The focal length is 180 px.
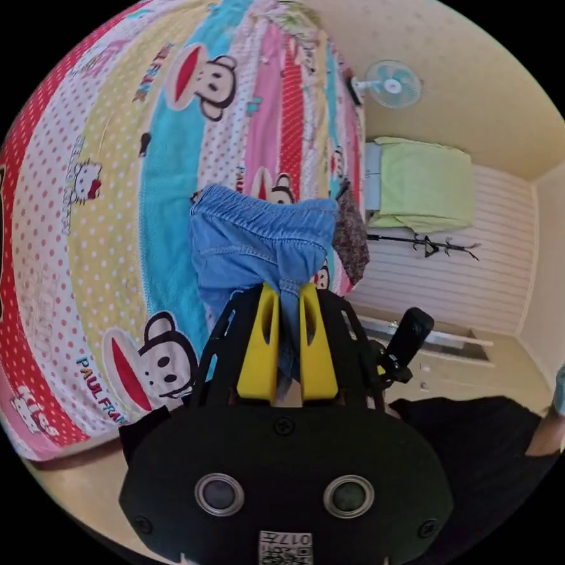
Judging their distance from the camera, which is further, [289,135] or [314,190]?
[314,190]

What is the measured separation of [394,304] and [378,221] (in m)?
1.30

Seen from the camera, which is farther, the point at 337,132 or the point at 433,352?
the point at 433,352

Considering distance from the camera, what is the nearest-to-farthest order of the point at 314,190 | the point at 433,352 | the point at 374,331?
the point at 314,190, the point at 433,352, the point at 374,331

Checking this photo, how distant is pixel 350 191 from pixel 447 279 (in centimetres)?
219.3

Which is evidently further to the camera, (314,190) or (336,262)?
(336,262)

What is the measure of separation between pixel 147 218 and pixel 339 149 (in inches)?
35.60

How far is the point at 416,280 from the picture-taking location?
214.5 centimetres

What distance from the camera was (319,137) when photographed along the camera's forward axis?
58.0cm

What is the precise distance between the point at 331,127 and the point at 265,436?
39.97 inches

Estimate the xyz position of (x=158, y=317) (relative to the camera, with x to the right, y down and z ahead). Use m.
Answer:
(-0.222, 0.061, 0.275)

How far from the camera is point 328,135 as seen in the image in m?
0.64

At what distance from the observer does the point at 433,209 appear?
1.49 meters

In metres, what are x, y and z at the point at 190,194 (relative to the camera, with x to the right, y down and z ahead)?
(-0.176, -0.167, 0.294)

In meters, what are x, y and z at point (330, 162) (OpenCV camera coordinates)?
(0.205, -0.535, 0.679)

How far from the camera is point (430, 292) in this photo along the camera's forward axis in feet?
6.65

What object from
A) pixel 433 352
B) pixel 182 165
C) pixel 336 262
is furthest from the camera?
pixel 433 352

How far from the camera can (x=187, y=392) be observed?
332mm

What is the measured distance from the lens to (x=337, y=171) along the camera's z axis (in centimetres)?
74.7

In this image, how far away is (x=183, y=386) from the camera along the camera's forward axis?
315mm

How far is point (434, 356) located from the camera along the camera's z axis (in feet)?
4.80

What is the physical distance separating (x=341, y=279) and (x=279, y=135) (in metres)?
0.79

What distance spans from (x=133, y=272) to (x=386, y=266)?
282.6 centimetres
